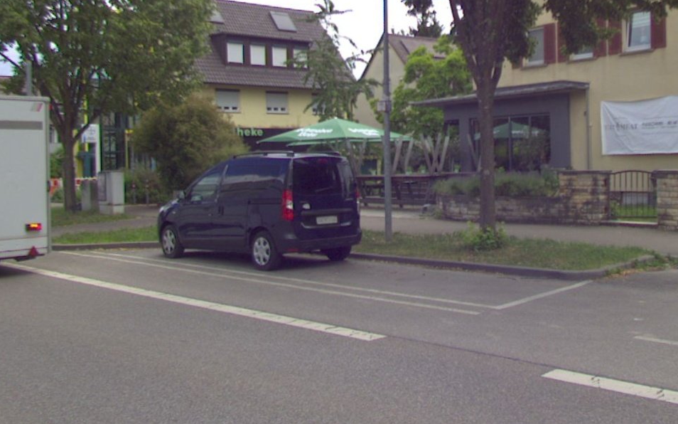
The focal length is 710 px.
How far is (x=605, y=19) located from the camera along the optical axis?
11.6 meters

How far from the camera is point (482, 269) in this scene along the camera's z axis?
10297mm

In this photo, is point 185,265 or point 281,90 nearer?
point 185,265

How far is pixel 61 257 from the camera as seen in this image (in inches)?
450

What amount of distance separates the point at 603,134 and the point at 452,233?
31.9 feet

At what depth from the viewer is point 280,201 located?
1098cm

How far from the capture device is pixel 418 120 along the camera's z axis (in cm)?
3307

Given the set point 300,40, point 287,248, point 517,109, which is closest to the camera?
point 287,248

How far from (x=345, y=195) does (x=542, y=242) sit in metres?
3.57

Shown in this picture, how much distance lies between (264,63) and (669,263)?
3533cm

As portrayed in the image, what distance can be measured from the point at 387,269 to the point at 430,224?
6.24 metres

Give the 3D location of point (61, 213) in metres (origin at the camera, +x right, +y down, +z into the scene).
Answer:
(-4.23, 0.00, 11.40)

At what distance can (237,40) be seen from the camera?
4210cm

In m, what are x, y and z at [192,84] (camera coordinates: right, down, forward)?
(-4.84, -4.14, 24.01)

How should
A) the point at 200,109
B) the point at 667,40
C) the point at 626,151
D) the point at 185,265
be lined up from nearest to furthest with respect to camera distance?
1. the point at 185,265
2. the point at 667,40
3. the point at 626,151
4. the point at 200,109

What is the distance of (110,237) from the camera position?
17.0 metres

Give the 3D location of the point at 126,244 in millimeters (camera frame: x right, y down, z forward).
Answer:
(-4556, 655, 15912)

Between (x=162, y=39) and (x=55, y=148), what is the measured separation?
11687 mm

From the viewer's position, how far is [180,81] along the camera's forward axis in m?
22.1

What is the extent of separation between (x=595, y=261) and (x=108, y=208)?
17.9m

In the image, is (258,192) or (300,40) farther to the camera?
(300,40)

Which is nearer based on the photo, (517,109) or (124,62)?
(124,62)

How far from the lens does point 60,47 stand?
21.5 m
